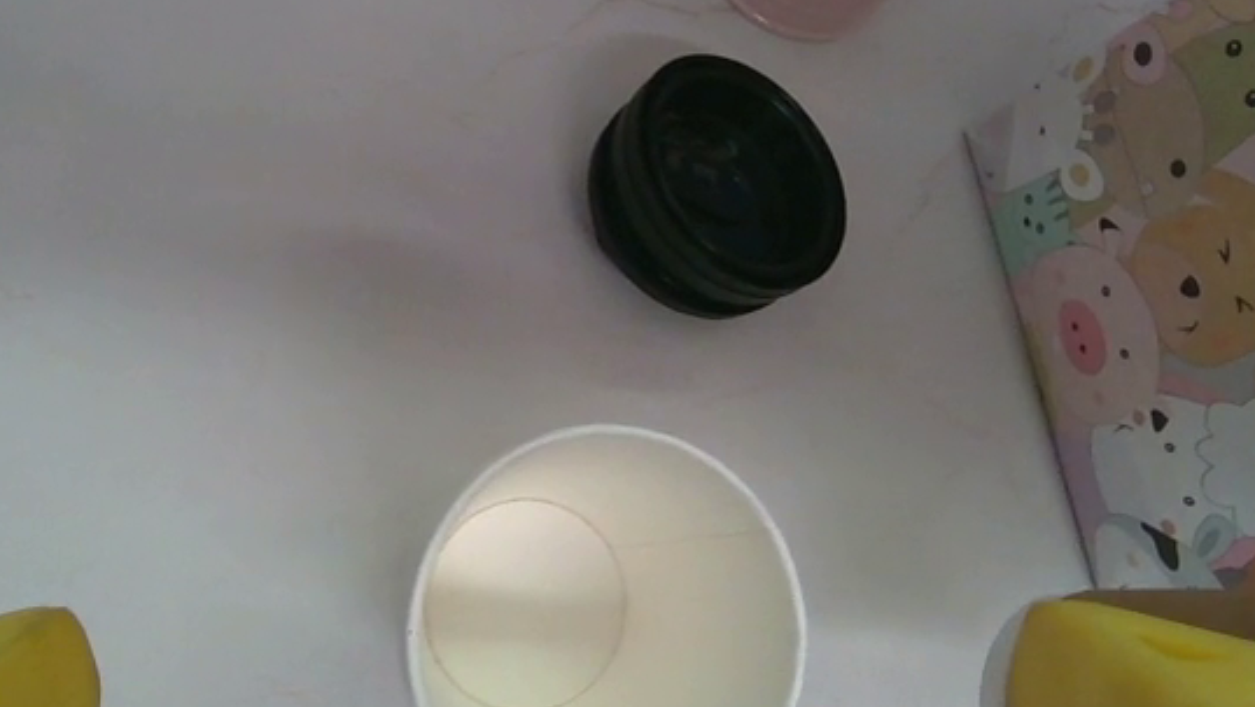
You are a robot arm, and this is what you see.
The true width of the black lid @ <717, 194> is 8.4 centimetres.
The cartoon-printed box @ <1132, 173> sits 31.6 centimetres from the camera.
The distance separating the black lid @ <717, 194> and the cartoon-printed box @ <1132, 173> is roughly 14.3 centimetres.
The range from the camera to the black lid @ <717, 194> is 32.7 centimetres.
